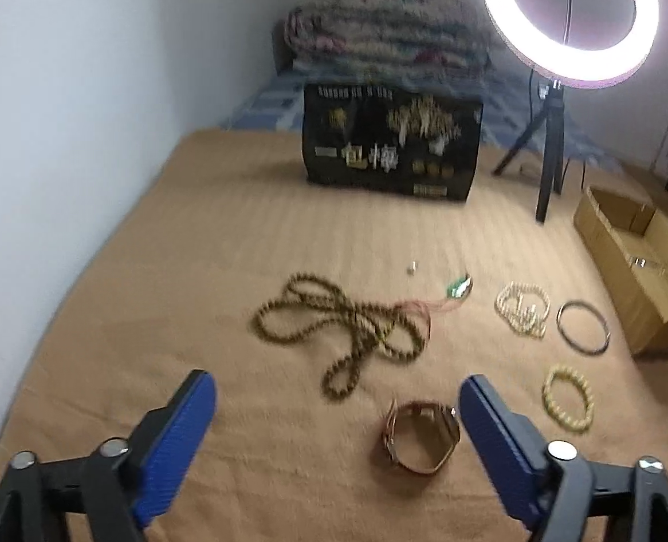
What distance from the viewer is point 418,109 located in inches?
16.08

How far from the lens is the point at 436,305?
1.097 ft

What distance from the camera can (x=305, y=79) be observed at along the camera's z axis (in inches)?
39.59

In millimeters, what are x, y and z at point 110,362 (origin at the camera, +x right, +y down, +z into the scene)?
(-214, 85, 281)

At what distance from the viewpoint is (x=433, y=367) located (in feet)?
0.937

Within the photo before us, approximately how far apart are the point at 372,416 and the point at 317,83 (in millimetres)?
395

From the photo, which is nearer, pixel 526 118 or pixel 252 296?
pixel 252 296

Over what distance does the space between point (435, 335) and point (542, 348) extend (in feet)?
0.367

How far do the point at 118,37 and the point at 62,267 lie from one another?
0.327 meters

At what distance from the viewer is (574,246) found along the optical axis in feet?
1.329

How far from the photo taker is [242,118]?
759 millimetres

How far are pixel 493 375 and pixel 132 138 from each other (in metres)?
0.559

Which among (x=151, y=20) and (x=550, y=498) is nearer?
(x=550, y=498)

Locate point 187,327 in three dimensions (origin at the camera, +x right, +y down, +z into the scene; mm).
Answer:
(-140, 53, 314)

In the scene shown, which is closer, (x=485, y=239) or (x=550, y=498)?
(x=550, y=498)

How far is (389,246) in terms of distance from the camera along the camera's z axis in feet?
1.304

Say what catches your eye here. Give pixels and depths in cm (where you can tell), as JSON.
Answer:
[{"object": "brown bead necklace", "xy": [341, 322]}, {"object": "dark bangle", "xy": [584, 325]}, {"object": "black printed bag", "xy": [392, 141], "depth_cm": 44.1}, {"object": "folded quilt", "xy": [383, 35], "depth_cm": 96.8}, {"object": "cream bead bracelet", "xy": [568, 396]}, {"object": "empty cardboard box", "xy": [647, 276]}]

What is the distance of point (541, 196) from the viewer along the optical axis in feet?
1.458
